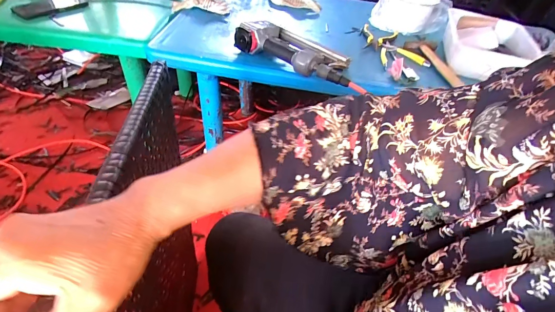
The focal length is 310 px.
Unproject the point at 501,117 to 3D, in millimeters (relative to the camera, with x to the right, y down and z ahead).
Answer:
(133, -23, 184)

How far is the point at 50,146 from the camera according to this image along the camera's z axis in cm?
117.9

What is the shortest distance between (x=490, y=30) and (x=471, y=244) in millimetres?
897

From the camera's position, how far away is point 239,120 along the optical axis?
1.39m

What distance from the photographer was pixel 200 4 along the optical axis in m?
0.94

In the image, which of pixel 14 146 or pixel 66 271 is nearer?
pixel 66 271

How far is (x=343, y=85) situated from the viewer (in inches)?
25.91

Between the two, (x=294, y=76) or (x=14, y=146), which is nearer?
(x=294, y=76)

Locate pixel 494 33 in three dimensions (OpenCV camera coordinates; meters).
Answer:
(0.603, -0.340, 0.862)

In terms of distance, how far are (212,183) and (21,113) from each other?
158.3 cm

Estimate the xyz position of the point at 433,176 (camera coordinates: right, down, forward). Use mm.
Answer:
(113, 15, 225)

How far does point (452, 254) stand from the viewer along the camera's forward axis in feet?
0.76

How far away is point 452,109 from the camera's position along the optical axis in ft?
0.72

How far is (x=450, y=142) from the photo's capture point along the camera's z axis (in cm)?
21.3

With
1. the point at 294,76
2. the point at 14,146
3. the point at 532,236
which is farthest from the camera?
the point at 14,146

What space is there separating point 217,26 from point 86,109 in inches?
34.09

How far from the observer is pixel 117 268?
0.567 ft

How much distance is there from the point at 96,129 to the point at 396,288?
4.385ft

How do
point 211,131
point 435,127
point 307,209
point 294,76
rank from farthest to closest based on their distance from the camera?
point 211,131 > point 294,76 > point 307,209 > point 435,127

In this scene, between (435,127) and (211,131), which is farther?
(211,131)

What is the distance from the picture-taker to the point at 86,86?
1545 mm

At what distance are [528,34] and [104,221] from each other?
3.627ft

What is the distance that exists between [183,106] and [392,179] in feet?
4.69
